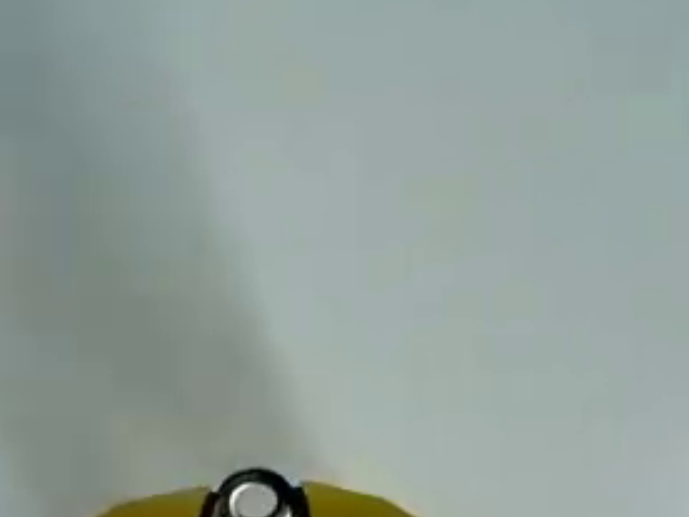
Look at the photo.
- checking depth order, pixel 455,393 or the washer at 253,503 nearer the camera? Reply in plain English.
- Of pixel 455,393 and the washer at 253,503, the one in front from the camera's view is the washer at 253,503.
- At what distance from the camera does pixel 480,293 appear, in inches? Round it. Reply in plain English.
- Pixel 480,293 is at a depth of 7in.
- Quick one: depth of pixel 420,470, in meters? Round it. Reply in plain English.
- The range from the camera to pixel 420,470 is 0.15m.
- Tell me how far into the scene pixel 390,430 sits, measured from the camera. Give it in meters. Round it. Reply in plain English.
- The distance from the camera to pixel 390,430 is 0.15m.
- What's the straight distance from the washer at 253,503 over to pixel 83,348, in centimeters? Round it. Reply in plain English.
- distance from the washer at 253,503 to pixel 83,348 is roughly 7cm
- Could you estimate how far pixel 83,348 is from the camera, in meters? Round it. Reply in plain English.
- From where the picture was taken, pixel 83,348 is about 0.14m away.
